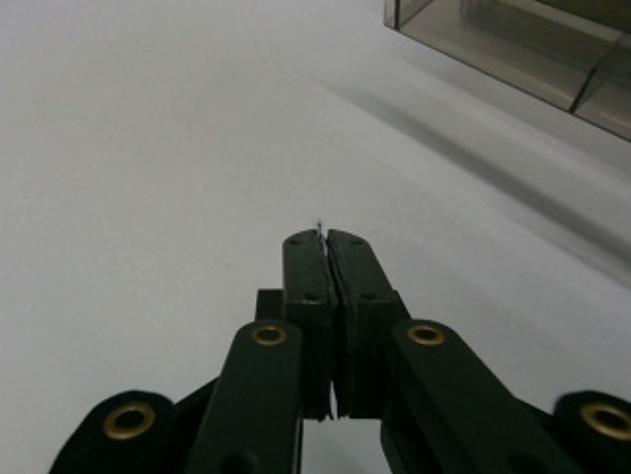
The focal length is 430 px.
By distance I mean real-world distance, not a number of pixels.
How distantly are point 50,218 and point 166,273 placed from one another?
0.067 m

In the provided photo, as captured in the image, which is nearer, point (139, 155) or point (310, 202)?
point (310, 202)

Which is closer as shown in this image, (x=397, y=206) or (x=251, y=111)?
(x=397, y=206)

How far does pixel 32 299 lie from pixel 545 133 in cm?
21.9

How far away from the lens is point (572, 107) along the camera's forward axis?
14.1cm

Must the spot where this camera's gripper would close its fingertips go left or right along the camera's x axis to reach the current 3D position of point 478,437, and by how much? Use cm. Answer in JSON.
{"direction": "right", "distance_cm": 1.8}

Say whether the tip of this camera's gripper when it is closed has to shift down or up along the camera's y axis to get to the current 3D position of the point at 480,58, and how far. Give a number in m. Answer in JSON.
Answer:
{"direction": "up", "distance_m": 0.069}

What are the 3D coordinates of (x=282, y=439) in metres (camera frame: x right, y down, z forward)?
(-0.004, 0.024, 0.050)

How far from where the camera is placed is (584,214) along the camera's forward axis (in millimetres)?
162

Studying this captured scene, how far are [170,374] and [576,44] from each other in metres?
0.161

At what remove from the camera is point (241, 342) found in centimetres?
6.8

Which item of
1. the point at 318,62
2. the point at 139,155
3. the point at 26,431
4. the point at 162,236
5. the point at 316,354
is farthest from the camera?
the point at 318,62

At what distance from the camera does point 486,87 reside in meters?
0.200

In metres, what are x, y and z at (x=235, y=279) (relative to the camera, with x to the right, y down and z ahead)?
(-0.030, 0.016, 0.160)

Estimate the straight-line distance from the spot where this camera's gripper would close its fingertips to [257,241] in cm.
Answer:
6.0

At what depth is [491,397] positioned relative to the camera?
0.057m

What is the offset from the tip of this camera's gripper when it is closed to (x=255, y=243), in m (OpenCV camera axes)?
(-0.025, -0.004, 0.054)

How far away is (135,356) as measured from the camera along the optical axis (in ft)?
0.482

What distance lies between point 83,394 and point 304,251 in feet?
0.336

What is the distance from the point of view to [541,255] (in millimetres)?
155

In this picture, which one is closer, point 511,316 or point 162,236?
point 511,316

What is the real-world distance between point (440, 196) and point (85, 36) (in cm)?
23.4

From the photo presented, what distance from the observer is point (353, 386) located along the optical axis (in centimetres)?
7.9

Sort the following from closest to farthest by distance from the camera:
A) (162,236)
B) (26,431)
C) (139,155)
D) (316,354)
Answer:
1. (316,354)
2. (26,431)
3. (162,236)
4. (139,155)

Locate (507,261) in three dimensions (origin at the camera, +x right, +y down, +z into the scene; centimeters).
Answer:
(6.7, 0.9, 15.5)

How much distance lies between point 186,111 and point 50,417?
145 mm

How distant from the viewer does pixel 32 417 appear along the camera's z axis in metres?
0.138
